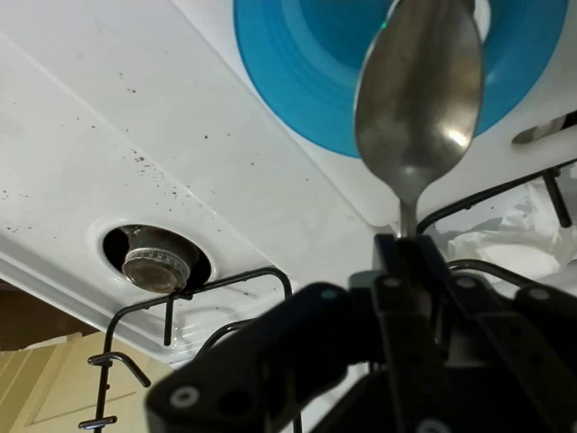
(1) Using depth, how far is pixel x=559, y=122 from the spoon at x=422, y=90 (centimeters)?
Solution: Somewhere around 14.5 cm.
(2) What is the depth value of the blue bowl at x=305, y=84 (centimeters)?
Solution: I'd say 20.9 cm.
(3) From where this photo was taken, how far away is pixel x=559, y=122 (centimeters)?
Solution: Approximately 24.2 cm.
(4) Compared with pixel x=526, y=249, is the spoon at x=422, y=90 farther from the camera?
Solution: No
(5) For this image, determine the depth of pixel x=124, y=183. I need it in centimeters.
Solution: Depth: 36.3 cm.
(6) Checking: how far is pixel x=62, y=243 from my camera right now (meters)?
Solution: About 0.435 m.
